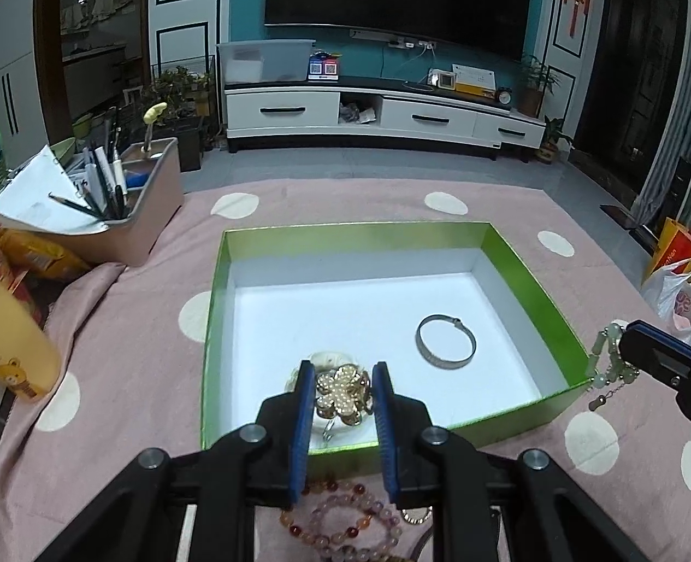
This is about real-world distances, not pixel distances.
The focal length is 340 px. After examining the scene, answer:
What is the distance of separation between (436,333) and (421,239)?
9.6 centimetres

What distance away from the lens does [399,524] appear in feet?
0.597

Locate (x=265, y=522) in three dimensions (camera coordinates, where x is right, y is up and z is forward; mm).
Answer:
(-53, -160, 177)

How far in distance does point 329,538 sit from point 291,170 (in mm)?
1580

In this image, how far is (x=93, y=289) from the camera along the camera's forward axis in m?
0.288

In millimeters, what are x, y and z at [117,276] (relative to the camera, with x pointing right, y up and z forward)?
(-266, 6, 326)

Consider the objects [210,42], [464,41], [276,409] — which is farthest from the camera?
[464,41]

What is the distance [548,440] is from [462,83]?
2.231 metres

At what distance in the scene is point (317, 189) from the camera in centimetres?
49.5

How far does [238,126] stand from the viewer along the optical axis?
5.182 feet

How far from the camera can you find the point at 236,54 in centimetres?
133.6

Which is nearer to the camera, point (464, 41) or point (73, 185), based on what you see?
point (73, 185)

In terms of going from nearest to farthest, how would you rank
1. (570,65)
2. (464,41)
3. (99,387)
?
1. (99,387)
2. (464,41)
3. (570,65)

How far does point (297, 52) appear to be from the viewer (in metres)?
1.391

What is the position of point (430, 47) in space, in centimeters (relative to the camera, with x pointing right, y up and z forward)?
(52.7, 144.2, 166.5)

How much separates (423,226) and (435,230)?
15 mm

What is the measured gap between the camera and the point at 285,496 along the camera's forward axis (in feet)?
0.211

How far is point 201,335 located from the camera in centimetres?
28.7

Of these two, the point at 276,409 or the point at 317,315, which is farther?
the point at 317,315

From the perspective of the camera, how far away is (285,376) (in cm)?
26.4

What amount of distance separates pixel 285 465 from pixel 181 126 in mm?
1790

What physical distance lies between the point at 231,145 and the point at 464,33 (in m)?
1.583

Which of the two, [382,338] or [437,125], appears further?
[437,125]
